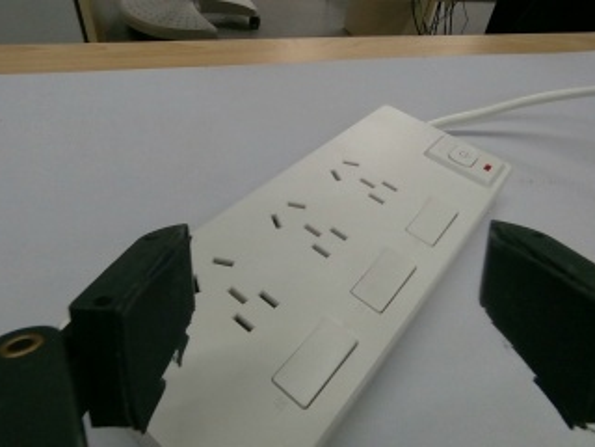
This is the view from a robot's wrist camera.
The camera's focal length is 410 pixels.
For my depth test, please say which of the spot at pixel x=43, y=38 and the spot at pixel x=103, y=207 is the farther object.
The spot at pixel x=43, y=38.
is the spot at pixel x=164, y=300 closer than 7 in to the camera
Yes.
Compared with the spot at pixel x=73, y=209, is the spot at pixel x=380, y=326 farther from the camera?
No.
What distance is there between the spot at pixel x=380, y=326 and the spot at pixel x=51, y=228 in inches?
6 in.
Tell me how far into the scene the spot at pixel x=454, y=297 sits, measured from the camera. (in inches)
7 in.
